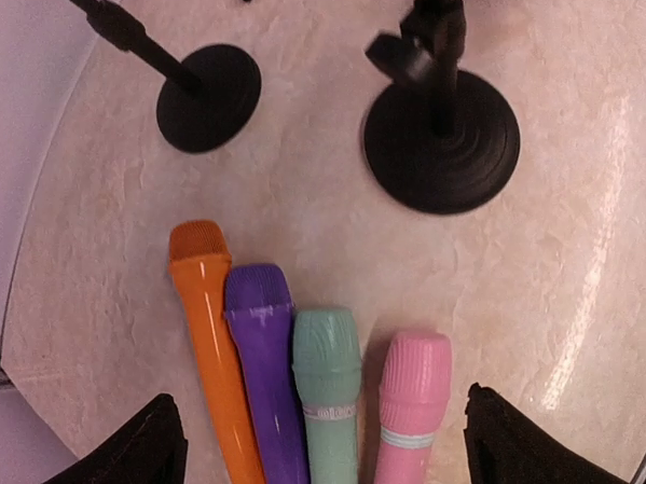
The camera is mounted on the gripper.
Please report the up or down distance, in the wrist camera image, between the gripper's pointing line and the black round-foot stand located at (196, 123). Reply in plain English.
Around 2.9 centimetres up, I think.

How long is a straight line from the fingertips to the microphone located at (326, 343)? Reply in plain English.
The microphone located at (326, 343) is 13.2 centimetres away.

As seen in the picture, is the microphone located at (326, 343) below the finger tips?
No.

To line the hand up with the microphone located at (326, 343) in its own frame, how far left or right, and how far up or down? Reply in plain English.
To line the gripper up with the microphone located at (326, 343) in its own frame, it should move 0.3 centimetres right and 7.6 centimetres down.

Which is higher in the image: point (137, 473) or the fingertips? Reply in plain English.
The fingertips are higher in the image.

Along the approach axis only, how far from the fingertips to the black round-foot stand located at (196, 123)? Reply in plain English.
26.3 centimetres.

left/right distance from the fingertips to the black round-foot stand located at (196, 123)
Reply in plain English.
Roughly 10.8 centimetres left for the black round-foot stand located at (196, 123).

